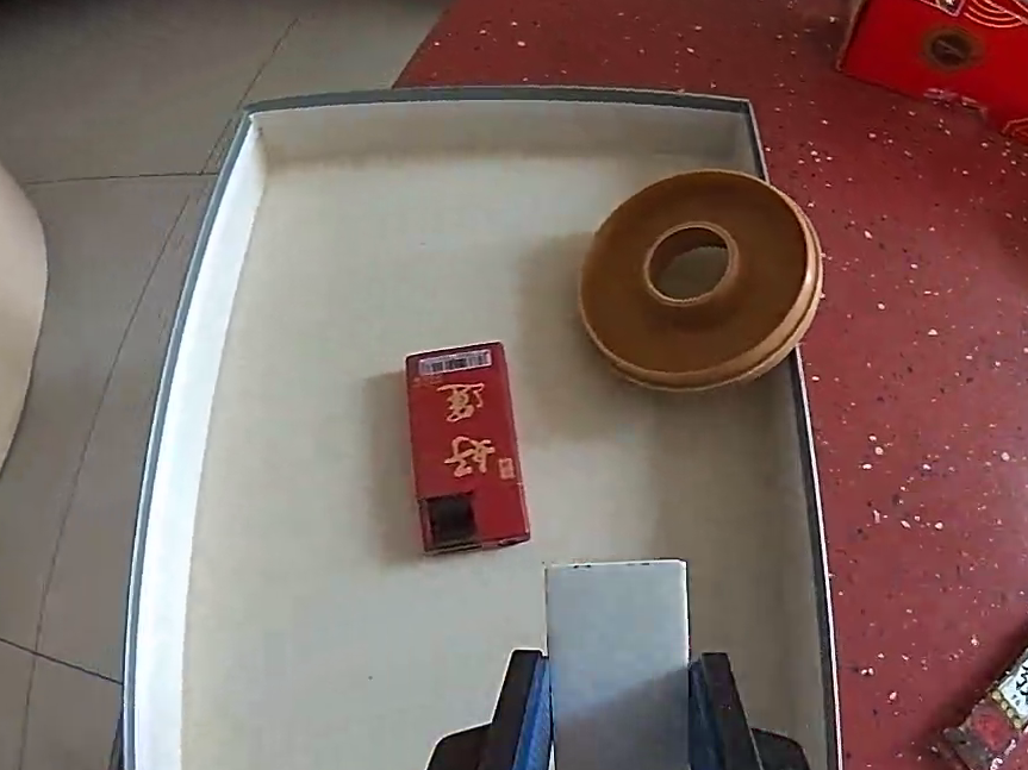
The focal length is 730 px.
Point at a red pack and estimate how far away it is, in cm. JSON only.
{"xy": [466, 457], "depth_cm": 22.9}
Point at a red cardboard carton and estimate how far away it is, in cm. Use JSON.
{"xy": [935, 27], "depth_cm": 27.8}
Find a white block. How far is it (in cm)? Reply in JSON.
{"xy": [618, 618], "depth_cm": 11.9}
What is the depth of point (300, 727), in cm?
21.1
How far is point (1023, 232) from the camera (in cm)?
30.8
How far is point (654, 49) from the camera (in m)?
0.321
